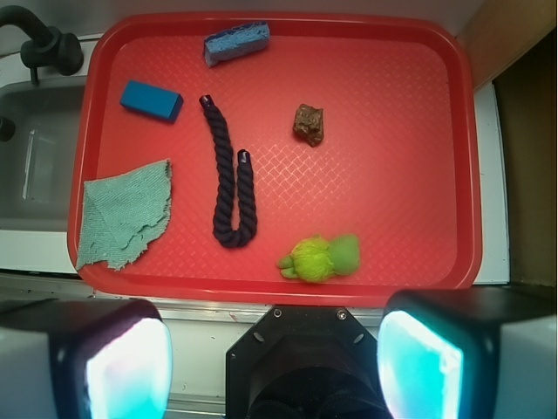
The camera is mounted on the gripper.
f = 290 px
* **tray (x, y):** (392,210)
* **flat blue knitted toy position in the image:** no flat blue knitted toy visible
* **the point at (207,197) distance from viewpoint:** 0.325 meters
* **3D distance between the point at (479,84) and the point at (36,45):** 0.532 meters
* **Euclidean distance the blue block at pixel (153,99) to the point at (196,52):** 0.081 meters
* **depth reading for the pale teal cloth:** 0.318 meters
